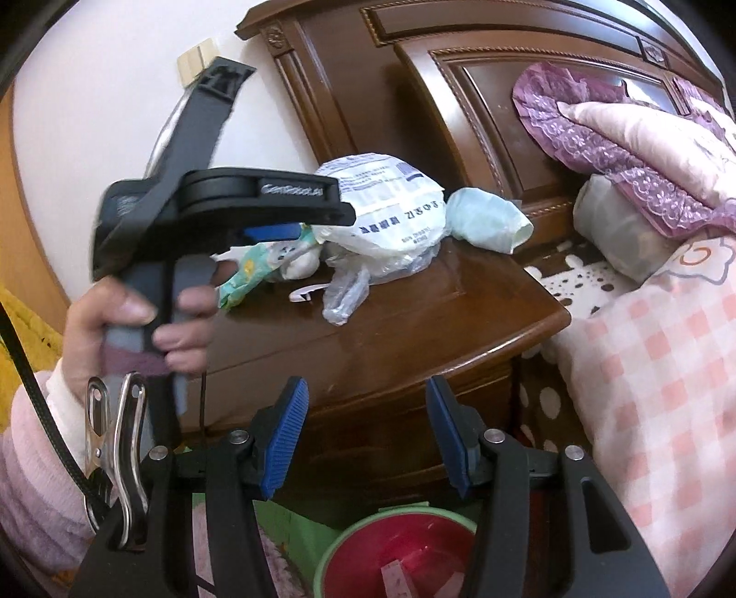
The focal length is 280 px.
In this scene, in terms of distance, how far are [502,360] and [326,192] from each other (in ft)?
0.494

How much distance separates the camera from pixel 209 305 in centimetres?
12.9

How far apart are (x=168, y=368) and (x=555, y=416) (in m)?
0.282

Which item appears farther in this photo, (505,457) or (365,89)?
(365,89)

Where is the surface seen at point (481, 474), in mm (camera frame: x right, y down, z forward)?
(31, 45, 63)

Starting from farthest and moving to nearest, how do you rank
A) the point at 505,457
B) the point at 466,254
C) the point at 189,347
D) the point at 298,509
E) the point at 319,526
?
the point at 319,526
the point at 298,509
the point at 466,254
the point at 189,347
the point at 505,457

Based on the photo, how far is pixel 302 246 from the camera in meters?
0.334

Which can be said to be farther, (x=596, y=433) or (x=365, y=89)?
(x=365, y=89)

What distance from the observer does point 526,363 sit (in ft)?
0.809

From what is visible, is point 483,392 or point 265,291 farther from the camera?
point 265,291

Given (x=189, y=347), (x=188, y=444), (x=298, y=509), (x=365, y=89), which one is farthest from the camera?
(x=298, y=509)

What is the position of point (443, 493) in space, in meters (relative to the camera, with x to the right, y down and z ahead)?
(0.119, 0.294, 0.370)

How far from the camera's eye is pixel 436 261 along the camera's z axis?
279 millimetres

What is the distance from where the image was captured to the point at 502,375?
225 mm

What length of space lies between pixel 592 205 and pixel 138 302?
16.04 inches

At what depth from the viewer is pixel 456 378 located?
0.171 meters

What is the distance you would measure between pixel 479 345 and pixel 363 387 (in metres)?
0.081

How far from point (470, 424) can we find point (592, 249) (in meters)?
0.358

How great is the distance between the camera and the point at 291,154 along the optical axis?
1.431 ft

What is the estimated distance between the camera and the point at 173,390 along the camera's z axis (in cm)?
11.2

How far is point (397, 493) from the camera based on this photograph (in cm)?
36.5

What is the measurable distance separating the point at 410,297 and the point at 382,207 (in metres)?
0.092

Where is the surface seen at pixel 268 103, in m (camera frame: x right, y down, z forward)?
(-0.177, -0.363, 0.377)
